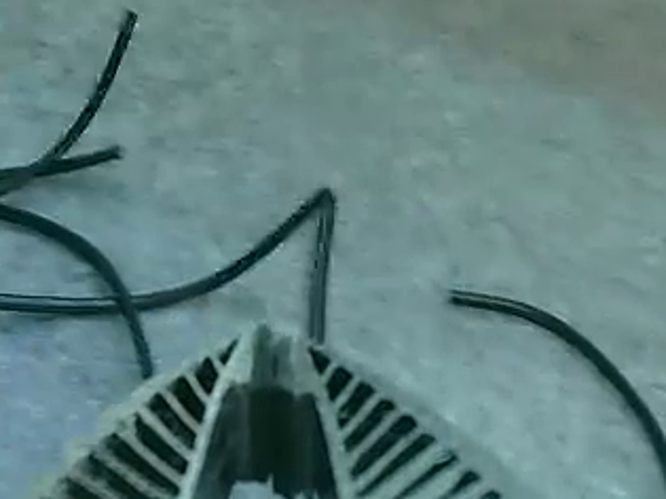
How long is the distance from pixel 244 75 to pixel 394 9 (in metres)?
0.075

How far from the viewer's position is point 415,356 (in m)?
0.311

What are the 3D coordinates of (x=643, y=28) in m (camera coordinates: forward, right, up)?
(0.406, 0.135, 0.096)

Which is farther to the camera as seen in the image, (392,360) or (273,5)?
(273,5)

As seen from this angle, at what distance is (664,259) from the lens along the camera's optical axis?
0.341m

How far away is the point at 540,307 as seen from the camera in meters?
0.325

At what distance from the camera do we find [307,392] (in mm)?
107

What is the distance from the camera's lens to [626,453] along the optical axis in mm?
300

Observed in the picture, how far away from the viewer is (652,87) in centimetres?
38.7

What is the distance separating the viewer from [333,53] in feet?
1.247

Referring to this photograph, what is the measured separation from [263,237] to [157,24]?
110mm

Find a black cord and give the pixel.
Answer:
(318, 280)

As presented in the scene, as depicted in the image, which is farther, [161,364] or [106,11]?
[106,11]

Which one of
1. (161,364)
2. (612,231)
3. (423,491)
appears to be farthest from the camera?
(612,231)

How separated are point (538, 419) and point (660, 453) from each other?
39 mm

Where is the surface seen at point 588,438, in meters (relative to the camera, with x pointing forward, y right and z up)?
(0.301, 0.080, -0.059)

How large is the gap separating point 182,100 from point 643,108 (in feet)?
0.603

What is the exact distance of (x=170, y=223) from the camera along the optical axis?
32.8 cm
